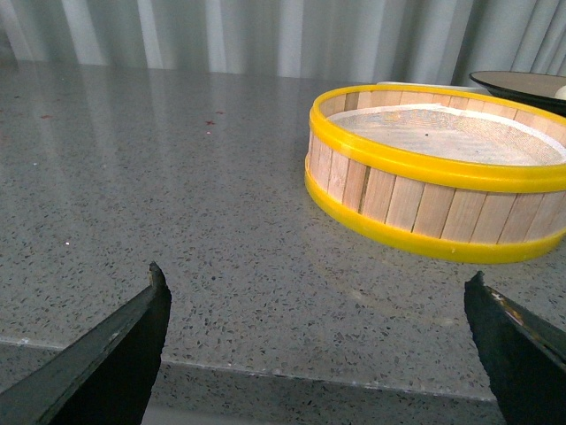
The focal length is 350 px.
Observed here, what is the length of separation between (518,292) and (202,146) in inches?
12.50

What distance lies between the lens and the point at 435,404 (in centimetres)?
15.5

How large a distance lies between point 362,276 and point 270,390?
0.289 ft

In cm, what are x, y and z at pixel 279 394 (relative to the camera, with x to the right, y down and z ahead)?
(-0.2, 8.2, 16.3)

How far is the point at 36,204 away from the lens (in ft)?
0.890

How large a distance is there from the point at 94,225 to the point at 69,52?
0.732 m

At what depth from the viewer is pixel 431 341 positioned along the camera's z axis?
0.175 meters

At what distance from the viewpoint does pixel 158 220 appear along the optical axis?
0.259m

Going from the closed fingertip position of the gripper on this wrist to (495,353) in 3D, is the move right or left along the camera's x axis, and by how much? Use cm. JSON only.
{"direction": "right", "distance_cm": 4.4}

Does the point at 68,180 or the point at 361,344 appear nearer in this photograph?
the point at 361,344

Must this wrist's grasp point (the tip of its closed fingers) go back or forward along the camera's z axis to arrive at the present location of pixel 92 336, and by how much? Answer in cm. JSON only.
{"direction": "back", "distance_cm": 2.8}

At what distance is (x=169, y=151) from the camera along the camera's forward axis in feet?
1.223

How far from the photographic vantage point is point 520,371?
7.9 cm

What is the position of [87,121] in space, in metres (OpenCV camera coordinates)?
(-0.250, -0.122, 0.447)

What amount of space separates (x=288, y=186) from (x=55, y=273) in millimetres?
187

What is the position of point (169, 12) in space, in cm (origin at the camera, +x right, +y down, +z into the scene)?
(-23.0, -41.6, 71.1)

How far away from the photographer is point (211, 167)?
342 mm

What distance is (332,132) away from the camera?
24.7 centimetres

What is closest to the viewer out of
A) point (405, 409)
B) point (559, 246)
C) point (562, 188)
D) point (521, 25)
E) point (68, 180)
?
point (405, 409)

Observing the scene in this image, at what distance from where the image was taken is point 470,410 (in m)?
0.154

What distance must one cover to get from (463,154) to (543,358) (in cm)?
29.0

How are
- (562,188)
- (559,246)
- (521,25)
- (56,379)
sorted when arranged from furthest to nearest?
(521,25) → (559,246) → (562,188) → (56,379)

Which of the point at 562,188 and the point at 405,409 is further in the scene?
the point at 562,188

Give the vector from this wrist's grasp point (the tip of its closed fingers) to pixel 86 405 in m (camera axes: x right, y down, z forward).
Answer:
(-0.045, 0.013, -0.038)

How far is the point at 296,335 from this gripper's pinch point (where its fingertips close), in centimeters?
8.3

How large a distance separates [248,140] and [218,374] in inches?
11.77
